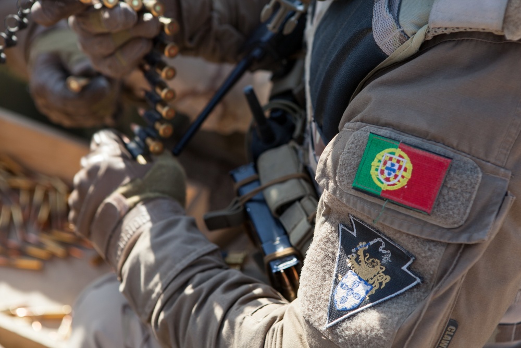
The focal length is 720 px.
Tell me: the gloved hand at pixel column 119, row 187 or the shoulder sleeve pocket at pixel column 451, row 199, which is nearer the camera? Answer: shoulder sleeve pocket
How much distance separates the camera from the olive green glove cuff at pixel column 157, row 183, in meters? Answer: 0.831
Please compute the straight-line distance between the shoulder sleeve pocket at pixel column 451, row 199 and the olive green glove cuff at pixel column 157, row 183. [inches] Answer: 14.9
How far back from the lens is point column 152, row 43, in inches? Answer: 33.7
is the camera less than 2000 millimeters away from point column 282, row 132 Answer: Yes
